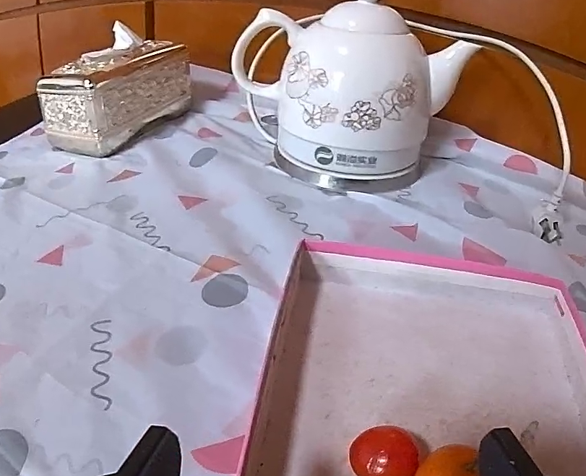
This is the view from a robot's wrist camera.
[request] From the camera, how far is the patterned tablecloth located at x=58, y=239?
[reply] 0.332 m
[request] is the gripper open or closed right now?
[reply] it's open, with the two fingers spread apart.
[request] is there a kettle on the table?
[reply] yes, there's a white kettle with a flower design on it.
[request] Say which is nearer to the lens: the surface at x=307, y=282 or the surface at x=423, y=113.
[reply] The surface at x=307, y=282
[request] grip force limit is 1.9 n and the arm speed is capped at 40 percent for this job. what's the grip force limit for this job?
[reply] the grip force limit is 1.9 n.
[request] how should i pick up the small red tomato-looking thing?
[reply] grip it gently so it doesn't squash
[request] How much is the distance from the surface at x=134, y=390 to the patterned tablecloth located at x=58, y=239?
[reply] 0.179 m
